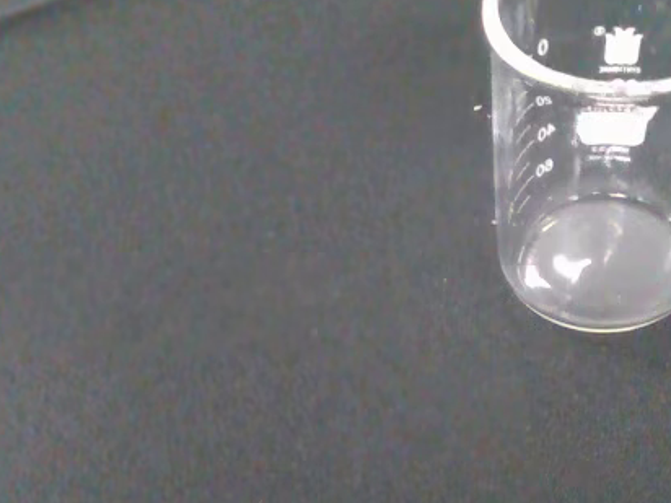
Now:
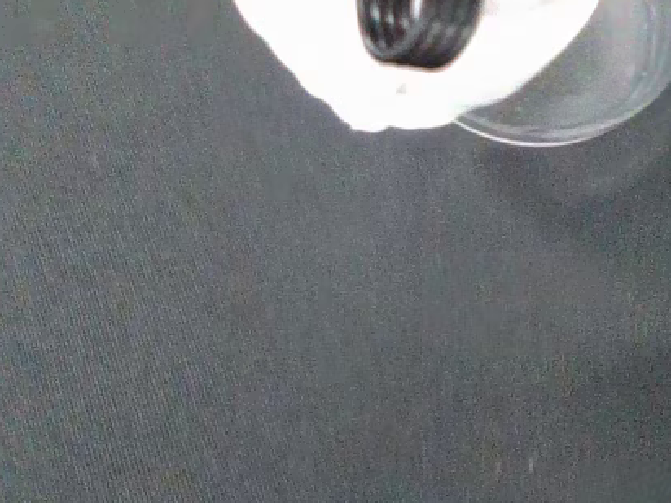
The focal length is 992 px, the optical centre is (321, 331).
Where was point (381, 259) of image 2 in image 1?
[532, 397]
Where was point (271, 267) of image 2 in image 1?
[450, 405]
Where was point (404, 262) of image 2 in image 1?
[550, 399]
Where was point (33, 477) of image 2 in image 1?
out of view
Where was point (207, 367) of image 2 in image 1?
[409, 479]
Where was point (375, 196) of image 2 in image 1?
[523, 350]
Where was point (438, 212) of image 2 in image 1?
[573, 361]
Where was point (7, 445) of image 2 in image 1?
out of view
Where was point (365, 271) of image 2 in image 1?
[520, 406]
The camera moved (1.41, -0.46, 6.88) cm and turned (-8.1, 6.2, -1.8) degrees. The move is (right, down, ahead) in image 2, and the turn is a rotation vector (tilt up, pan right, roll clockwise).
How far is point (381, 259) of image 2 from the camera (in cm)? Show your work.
Match in image 1: (532, 397)
Lens distortion: small
Corrected for the turn = (532, 397) rotated by (8.1, -6.2, 1.8) degrees = (422, 261)
Shift in x = 422 - 381 = 41 px
Pixels from centre = 422 - 321 = 101 px
Depth = (focal length * move right - pixels from centre * move ahead) / shift = (992 * 1.41 - 101 * 6.88) / 41 = (1398.72 - 694.88) / 41 = 703.84 / 41 = 17.2 cm
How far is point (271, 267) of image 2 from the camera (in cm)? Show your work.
Match in image 1: (450, 405)
Lens distortion: small
Corrected for the turn = (450, 405) rotated by (8.1, -6.2, 1.8) degrees = (342, 267)
Shift in x = 342 - 271 = 71 px
Pixels from centre = 342 - 321 = 21 px
Depth = (focal length * move right - pixels from centre * move ahead) / shift = (992 * 1.41 - 21 * 6.88) / 71 = (1398.72 - 144.48) / 71 = 1254.24 / 71 = 17.7 cm
